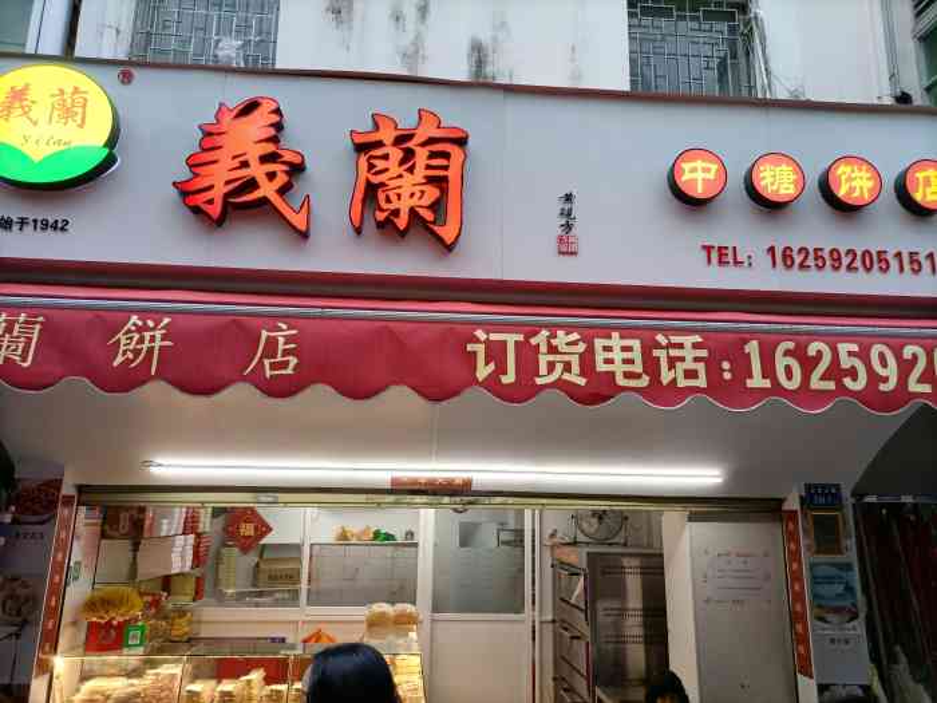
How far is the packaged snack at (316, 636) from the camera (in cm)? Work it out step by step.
Edge pixels: (301, 640), (336, 640)
Actual size ≈ 19.0 cm
Apparent size = 336 - 301 = 35 px
Focal length ≈ 700 px
Distance = focal length * actual size / apparent size = 700 * 19.0 / 35 = 380.0 cm
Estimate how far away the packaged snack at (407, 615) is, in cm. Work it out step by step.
Edge pixels: (392, 616), (419, 616)
Actual size ≈ 14.6 cm
Apparent size = 419 - 392 = 27 px
Distance = focal length * actual size / apparent size = 700 * 14.6 / 27 = 378.5 cm
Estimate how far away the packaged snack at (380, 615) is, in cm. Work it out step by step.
Edge pixels: (364, 616), (393, 615)
Actual size ≈ 15.8 cm
Apparent size = sqrt((393 - 364)^2 + (616 - 615)^2) = 29 px
Distance = focal length * actual size / apparent size = 700 * 15.8 / 29 = 381.4 cm
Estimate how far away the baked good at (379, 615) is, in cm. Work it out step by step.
Edge pixels: (364, 616), (393, 615)
Actual size ≈ 15.8 cm
Apparent size = sqrt((393 - 364)^2 + (616 - 615)^2) = 29 px
Distance = focal length * actual size / apparent size = 700 * 15.8 / 29 = 381.4 cm
